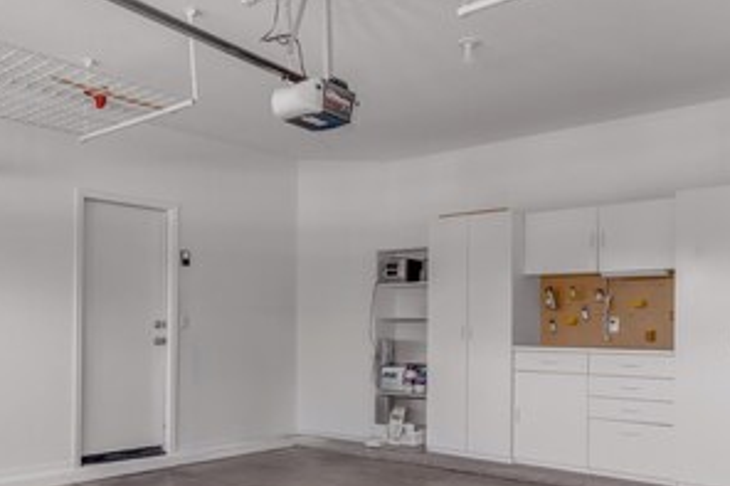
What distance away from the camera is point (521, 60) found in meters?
4.50

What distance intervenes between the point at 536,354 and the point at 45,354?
143 inches

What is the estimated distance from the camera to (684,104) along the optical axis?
17.7 feet

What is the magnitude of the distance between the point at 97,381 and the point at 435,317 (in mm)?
2804

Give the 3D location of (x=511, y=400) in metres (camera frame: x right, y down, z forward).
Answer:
(1.15, 1.26, 5.60)

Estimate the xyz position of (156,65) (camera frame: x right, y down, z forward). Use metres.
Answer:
(-1.29, -1.08, 4.54)

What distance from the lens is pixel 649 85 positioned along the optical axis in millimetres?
4956

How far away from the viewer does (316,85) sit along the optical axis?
319cm

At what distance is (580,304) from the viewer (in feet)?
19.0

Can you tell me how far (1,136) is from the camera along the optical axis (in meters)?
4.96

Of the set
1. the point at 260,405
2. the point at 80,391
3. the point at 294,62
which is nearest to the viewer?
the point at 294,62

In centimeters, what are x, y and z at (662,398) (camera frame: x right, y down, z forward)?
(202, 107, 489)

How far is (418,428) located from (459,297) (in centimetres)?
137

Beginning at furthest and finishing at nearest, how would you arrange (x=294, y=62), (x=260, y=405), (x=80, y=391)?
(x=260, y=405) > (x=80, y=391) > (x=294, y=62)

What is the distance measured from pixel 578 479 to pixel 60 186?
4.32 meters

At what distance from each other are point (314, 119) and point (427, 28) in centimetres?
109

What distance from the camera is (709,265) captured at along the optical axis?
15.8 feet

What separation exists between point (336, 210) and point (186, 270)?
5.65ft

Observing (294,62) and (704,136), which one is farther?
(704,136)

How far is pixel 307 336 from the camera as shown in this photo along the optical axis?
7.05 meters

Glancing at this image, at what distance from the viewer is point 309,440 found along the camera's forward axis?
6754mm

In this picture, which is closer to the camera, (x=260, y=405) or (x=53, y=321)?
(x=53, y=321)

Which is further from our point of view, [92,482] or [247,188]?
[247,188]
